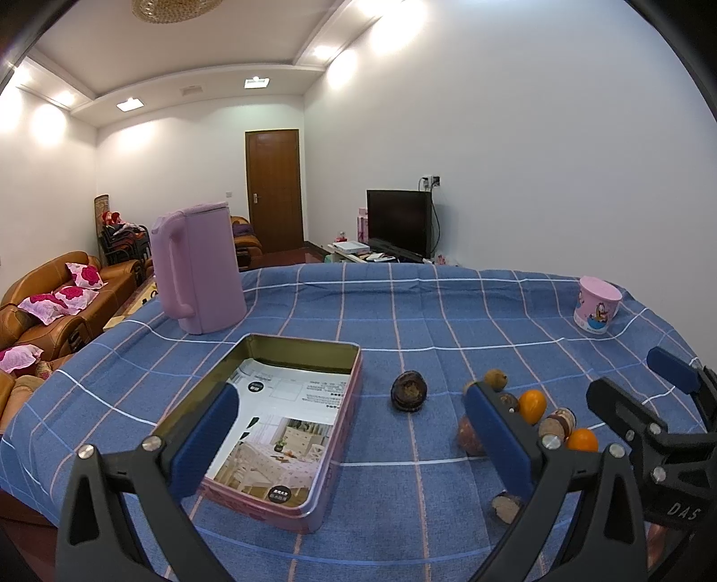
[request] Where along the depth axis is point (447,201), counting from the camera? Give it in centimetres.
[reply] 159.5 cm.
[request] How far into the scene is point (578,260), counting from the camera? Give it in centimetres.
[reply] 88.5 cm.
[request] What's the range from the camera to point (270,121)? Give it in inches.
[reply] 139.0 in.
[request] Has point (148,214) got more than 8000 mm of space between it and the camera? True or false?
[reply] False.
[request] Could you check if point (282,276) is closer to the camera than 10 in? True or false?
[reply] False.
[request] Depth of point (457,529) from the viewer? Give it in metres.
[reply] 0.139 m.
